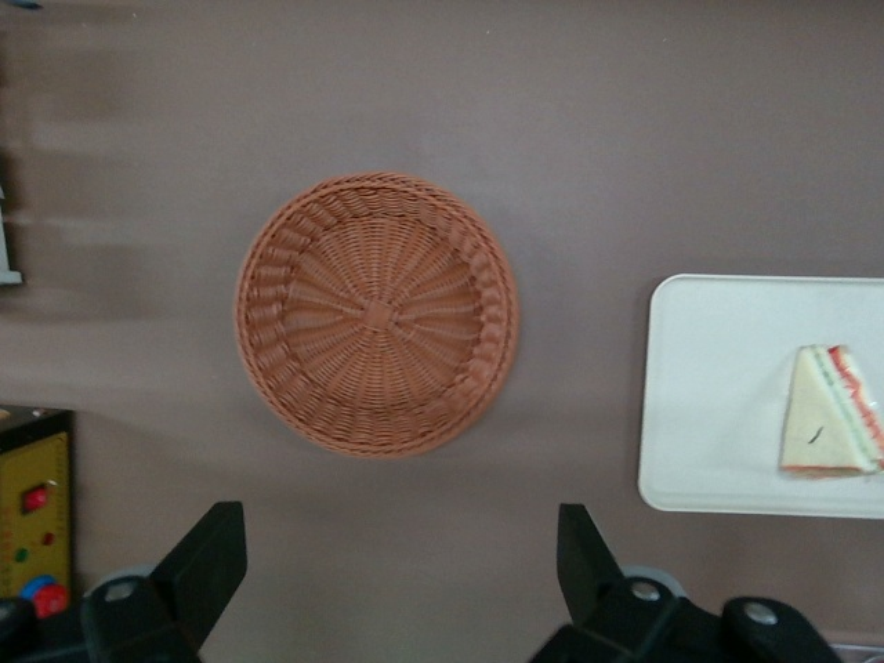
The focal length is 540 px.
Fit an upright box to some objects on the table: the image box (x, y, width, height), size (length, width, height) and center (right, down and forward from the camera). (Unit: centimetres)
1. brown wicker basket: [235, 173, 283, 284], [28.5, 28.4, 5.7], [-6.9, -1.5, 57.5] cm

